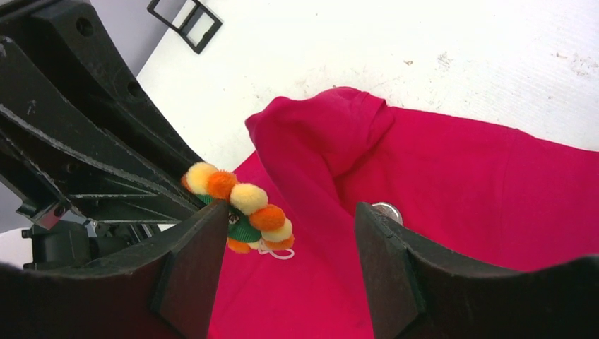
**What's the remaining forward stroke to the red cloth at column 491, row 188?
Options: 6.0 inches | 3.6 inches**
3.6 inches

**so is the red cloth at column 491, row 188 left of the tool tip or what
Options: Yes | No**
No

